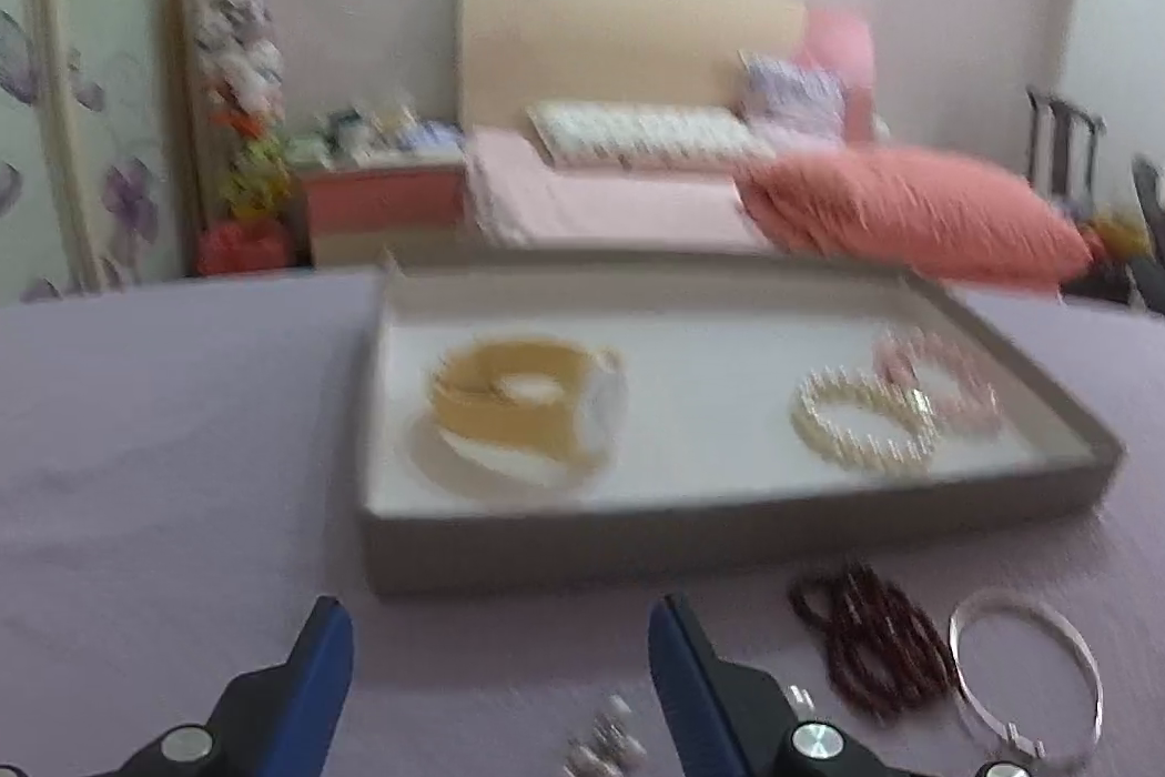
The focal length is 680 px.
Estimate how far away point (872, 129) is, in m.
2.04
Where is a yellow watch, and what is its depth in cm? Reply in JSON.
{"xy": [477, 405], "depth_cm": 24.7}
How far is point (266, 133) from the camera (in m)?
1.80
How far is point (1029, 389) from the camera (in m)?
0.28
